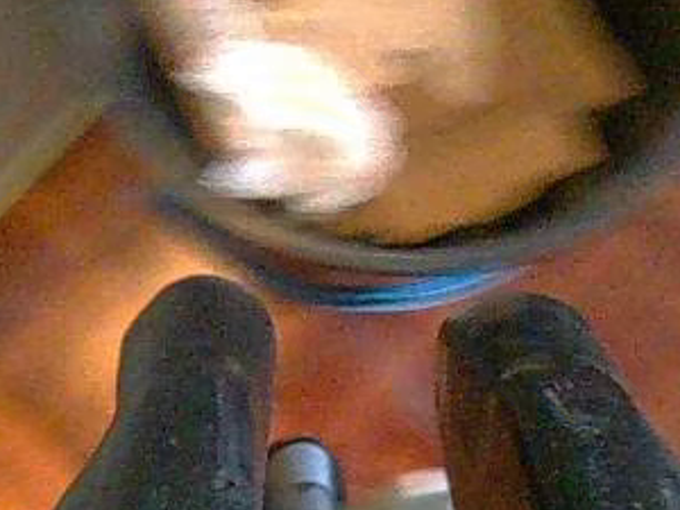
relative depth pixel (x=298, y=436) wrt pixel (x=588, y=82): 15.2 cm
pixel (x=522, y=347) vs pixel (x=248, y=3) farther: pixel (x=248, y=3)
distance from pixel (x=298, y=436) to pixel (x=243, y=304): 54.7 cm
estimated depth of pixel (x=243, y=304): 9.2 cm
